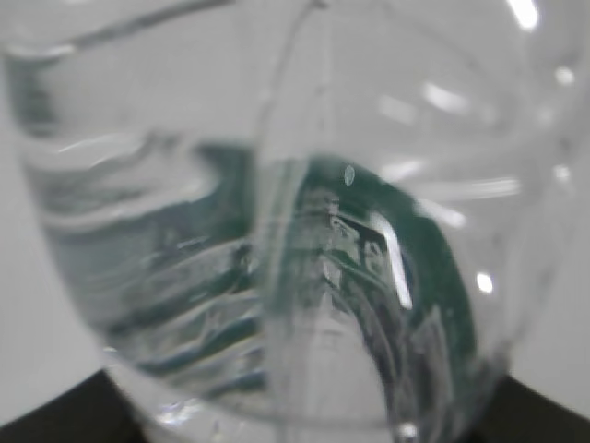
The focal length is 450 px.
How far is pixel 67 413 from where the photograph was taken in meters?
0.07

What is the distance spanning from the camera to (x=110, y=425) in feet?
0.20

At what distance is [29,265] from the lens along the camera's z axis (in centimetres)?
25.5

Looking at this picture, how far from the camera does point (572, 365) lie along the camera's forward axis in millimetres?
233

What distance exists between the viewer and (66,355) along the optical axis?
0.965 feet

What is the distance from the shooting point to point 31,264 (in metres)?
0.26

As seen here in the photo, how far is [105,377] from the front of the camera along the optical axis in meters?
0.08

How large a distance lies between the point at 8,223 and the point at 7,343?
0.06m

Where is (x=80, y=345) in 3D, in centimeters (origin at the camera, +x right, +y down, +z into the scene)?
(-14.6, 9.5, 30.9)

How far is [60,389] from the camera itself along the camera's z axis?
0.934 feet

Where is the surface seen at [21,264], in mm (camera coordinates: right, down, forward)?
(-150, 32, 249)

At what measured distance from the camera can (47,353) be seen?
0.27 metres

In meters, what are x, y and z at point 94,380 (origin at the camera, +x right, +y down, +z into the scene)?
(-0.033, 0.029, 0.075)
